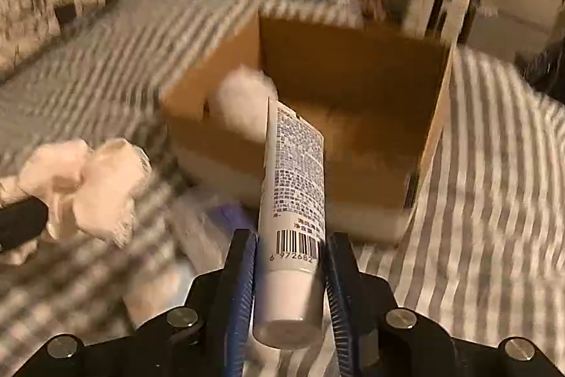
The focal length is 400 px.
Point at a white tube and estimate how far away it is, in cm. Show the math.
Pixel: (292, 214)
Endpoints: (259, 223), (325, 226)
Span in the image = sqrt((325 - 259)^2 + (226 - 223)^2) = 66 px
Real span ≈ 2.0 cm
Depth = focal length * real span / span in the image = 400 * 2.0 / 66 = 12.1 cm
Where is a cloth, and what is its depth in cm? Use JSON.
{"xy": [510, 246], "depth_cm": 28.0}
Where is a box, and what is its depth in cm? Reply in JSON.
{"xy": [371, 89], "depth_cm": 43.6}
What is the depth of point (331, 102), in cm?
46.6
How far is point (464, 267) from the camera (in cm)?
27.7
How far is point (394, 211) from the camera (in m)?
0.283
